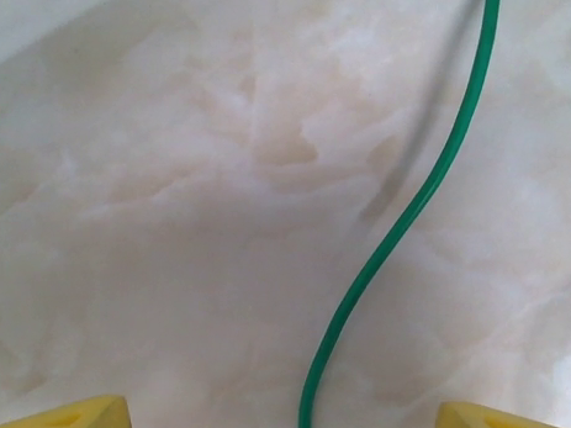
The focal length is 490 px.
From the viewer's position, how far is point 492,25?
11.1 centimetres

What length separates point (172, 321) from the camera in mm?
115

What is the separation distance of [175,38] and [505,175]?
0.271ft

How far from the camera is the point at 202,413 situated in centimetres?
11.3

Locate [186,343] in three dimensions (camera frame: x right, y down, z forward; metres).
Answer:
(-0.024, 0.031, 0.114)

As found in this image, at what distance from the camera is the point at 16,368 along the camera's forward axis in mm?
118

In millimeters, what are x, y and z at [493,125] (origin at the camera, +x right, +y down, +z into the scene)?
(47, -20, 110)

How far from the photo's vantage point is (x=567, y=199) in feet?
0.355

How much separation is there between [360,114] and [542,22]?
0.146 ft

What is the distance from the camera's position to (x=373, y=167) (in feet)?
0.369

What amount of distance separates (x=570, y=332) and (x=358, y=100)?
0.232 ft

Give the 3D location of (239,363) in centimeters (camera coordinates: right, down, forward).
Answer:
(-1.1, 3.5, 11.3)

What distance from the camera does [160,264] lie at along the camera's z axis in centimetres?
11.6

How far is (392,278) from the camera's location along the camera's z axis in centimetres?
11.1

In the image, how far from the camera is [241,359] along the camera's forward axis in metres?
0.113

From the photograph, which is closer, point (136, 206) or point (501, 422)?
point (501, 422)

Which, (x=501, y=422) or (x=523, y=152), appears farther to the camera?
(x=523, y=152)

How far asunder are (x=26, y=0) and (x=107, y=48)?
2.1cm

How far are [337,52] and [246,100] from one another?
24 mm

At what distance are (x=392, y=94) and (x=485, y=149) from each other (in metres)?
0.024
